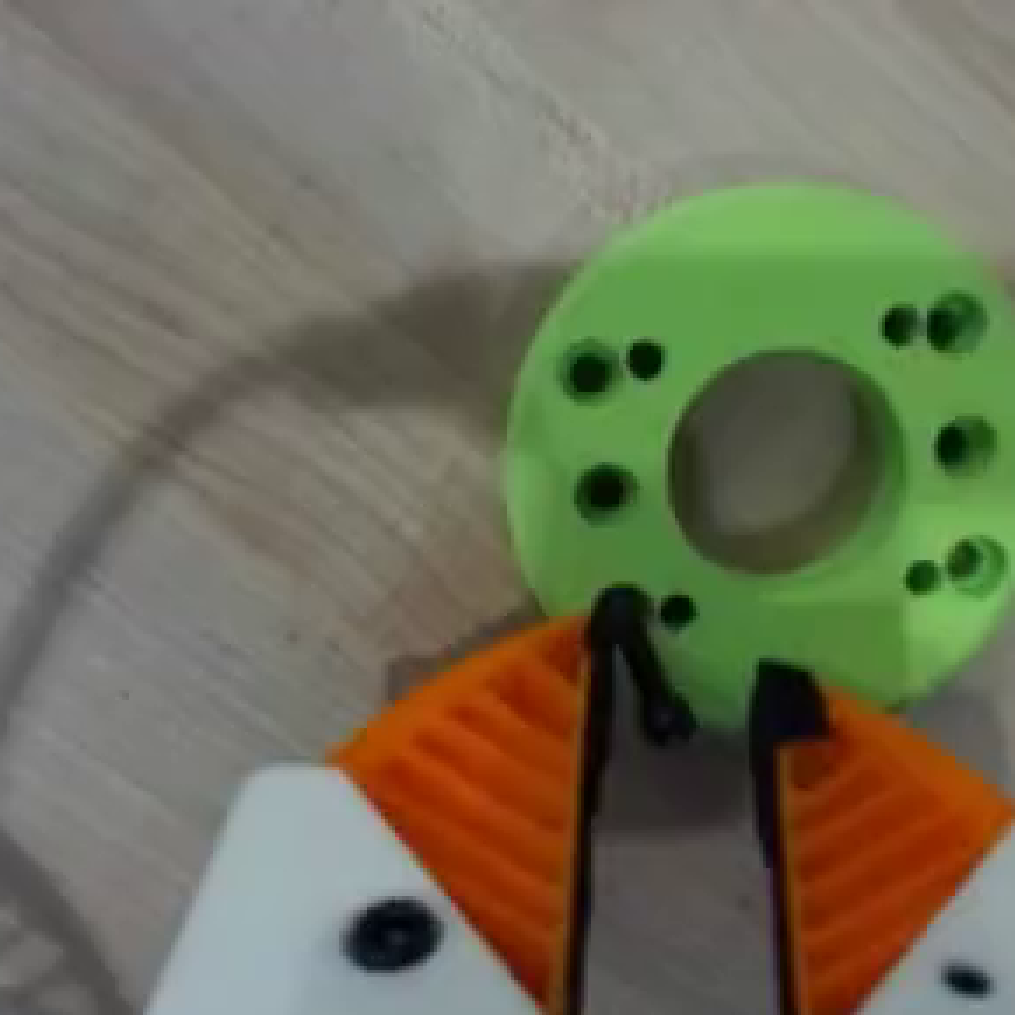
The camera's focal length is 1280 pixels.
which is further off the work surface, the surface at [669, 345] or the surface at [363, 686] surface at [669, 345]
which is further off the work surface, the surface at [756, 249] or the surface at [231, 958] surface at [231, 958]
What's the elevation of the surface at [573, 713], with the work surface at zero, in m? 0.077
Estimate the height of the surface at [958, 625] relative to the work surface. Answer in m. 0.026
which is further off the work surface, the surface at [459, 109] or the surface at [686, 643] surface at [686, 643]
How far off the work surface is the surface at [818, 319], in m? 0.020
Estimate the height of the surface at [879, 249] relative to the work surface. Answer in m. 0.019
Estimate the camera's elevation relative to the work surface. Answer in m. 0.218
